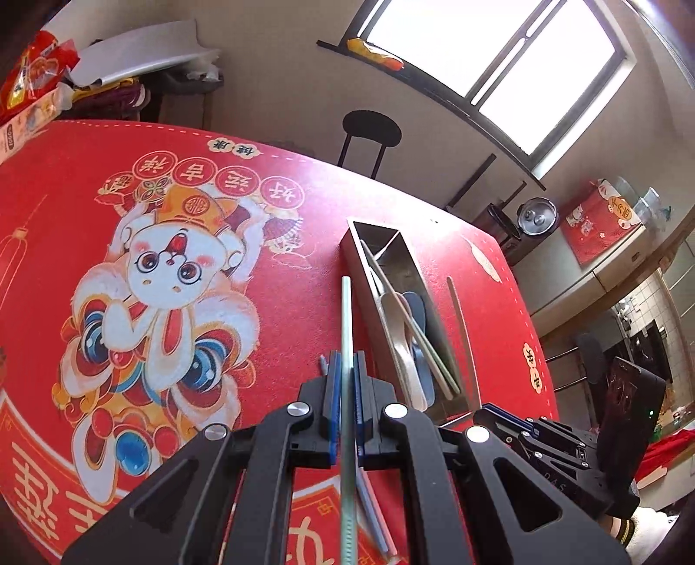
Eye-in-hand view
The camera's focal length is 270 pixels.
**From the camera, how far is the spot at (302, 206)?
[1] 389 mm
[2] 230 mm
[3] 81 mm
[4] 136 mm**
1

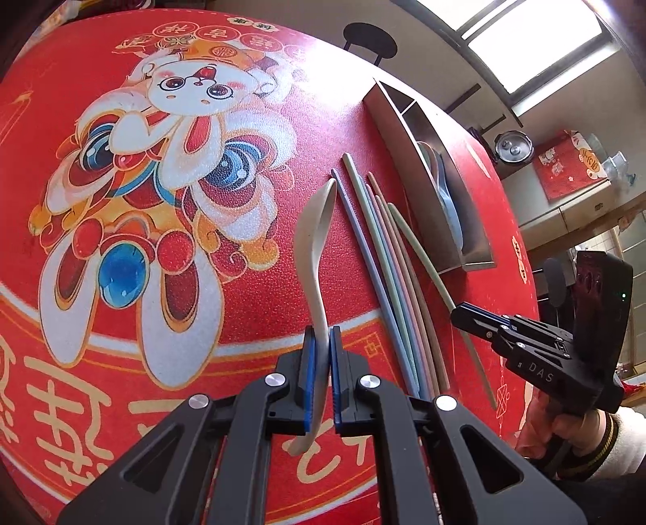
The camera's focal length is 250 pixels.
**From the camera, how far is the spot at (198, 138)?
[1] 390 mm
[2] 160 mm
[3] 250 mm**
2

